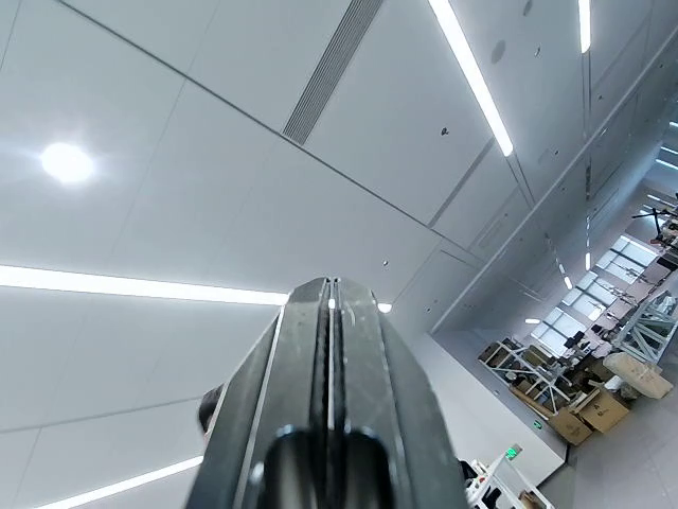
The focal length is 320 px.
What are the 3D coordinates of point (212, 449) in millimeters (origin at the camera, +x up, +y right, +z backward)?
(-32, -22, -57)

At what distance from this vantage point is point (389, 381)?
0.060m

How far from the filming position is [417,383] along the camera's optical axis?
6.1 centimetres

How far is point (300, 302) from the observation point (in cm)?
7.7

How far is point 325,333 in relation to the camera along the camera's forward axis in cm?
7.0

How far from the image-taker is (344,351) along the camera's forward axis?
0.064 m

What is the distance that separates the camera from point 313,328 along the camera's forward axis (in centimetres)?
7.0

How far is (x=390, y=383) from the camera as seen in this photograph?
2.37 inches

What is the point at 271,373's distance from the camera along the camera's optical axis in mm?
61

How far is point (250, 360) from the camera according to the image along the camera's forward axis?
0.065 meters
